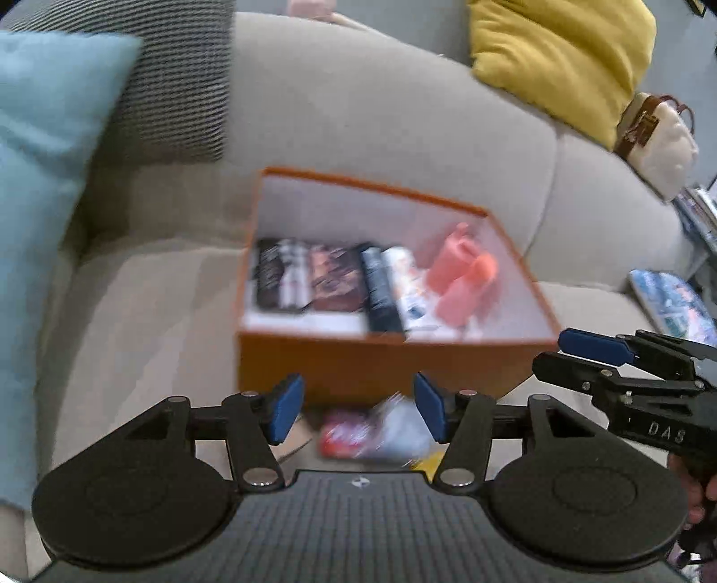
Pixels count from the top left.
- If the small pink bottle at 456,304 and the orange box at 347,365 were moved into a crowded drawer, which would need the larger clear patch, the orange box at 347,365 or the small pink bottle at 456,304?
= the orange box
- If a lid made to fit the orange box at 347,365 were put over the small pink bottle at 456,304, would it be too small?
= no
